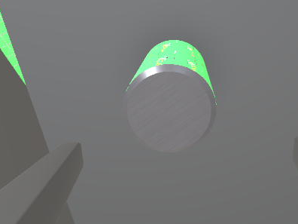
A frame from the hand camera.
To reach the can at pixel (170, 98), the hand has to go left.
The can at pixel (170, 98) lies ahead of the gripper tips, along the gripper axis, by 8.9 centimeters.
